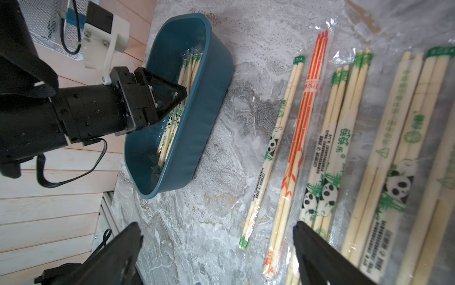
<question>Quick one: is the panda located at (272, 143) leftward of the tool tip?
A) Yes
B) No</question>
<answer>B)</answer>
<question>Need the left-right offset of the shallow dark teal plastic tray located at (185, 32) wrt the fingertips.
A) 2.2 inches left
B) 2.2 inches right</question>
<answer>A)</answer>
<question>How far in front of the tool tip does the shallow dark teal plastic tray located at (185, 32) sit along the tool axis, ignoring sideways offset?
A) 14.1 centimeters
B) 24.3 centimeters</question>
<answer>B)</answer>
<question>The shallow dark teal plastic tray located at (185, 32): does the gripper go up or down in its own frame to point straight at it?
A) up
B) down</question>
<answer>A)</answer>
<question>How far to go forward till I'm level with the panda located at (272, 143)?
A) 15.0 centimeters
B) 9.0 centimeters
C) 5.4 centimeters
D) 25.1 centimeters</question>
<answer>B)</answer>
